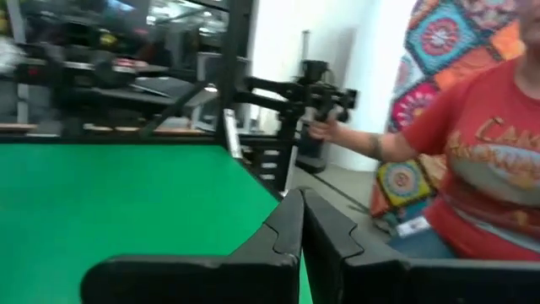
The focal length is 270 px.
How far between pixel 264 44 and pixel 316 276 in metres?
3.582

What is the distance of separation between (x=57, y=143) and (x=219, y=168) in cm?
38.4

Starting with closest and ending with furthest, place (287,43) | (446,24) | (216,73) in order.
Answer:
(216,73), (446,24), (287,43)

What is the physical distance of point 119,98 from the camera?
1.039m

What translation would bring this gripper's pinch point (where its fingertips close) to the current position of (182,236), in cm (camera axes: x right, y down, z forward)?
(-13.9, 9.8, 28.3)

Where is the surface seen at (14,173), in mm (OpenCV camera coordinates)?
(-454, 32, 478)

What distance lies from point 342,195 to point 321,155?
0.728 m

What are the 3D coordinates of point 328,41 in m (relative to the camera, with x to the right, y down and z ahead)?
(0.701, -1.413, 3.402)

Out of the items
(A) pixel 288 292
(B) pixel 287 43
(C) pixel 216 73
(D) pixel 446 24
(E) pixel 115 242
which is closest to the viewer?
(A) pixel 288 292

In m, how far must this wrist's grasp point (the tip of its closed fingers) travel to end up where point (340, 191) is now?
2.910

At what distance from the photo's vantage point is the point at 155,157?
2.148ft

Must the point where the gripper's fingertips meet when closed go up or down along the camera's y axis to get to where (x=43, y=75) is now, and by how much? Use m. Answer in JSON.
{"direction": "up", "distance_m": 0.157}

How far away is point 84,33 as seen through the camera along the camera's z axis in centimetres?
49.9

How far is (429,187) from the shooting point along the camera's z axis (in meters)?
1.760

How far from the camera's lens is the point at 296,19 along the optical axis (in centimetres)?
331.7

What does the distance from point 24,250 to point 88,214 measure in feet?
0.292

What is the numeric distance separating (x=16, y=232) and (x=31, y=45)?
317 mm

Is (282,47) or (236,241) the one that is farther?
(282,47)

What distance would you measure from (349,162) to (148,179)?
10.668 ft

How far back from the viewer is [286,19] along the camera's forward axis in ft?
10.854

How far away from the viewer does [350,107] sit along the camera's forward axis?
77.1cm

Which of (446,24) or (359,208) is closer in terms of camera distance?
(446,24)

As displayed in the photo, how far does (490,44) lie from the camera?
1542 millimetres

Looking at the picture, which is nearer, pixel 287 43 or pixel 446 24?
pixel 446 24

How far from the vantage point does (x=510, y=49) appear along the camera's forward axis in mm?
1481

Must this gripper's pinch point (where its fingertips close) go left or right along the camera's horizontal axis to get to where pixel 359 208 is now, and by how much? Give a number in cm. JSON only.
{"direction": "right", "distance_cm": 82.0}

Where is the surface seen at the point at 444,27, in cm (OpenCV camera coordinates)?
(108.2, -80.5, 170.8)
